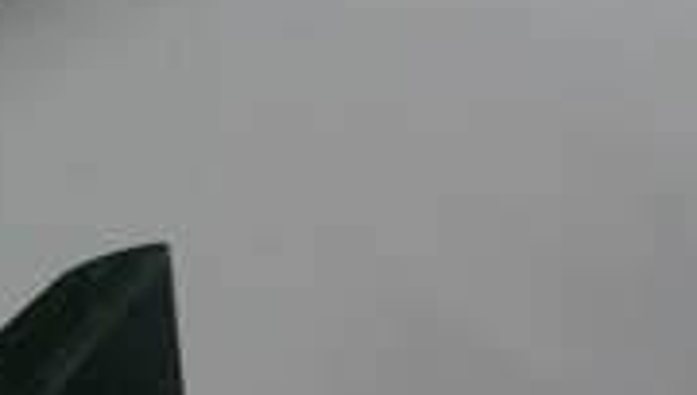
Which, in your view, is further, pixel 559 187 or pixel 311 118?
pixel 311 118

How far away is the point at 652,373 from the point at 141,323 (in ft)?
0.460

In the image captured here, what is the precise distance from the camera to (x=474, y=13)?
28.5 cm

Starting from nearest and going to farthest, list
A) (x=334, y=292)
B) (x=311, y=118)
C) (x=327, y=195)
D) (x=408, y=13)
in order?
(x=334, y=292) → (x=327, y=195) → (x=311, y=118) → (x=408, y=13)

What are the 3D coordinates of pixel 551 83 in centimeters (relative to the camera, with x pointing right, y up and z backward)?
(6.3, 3.5, -25.8)

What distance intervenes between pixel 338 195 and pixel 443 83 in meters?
0.053

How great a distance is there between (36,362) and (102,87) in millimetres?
234

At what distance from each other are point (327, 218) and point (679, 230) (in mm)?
96

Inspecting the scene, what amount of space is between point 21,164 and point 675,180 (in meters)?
0.200

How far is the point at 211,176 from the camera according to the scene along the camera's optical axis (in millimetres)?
259

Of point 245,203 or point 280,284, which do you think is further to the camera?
point 245,203

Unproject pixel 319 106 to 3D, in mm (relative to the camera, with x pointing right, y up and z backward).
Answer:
(-8, 28, -271)

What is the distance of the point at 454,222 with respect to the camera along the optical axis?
0.231 metres

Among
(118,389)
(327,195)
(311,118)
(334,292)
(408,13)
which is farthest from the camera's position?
(408,13)

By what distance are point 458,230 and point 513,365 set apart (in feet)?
0.145

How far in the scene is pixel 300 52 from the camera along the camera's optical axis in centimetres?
28.9

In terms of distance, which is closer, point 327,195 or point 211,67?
point 327,195

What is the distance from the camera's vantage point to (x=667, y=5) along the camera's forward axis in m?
0.270

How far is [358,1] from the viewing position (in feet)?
0.986

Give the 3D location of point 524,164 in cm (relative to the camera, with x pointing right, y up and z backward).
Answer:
(5.1, 0.9, -23.9)

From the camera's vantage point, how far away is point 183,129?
0.275 metres

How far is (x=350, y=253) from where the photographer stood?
0.757ft

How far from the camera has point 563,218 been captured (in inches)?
8.85
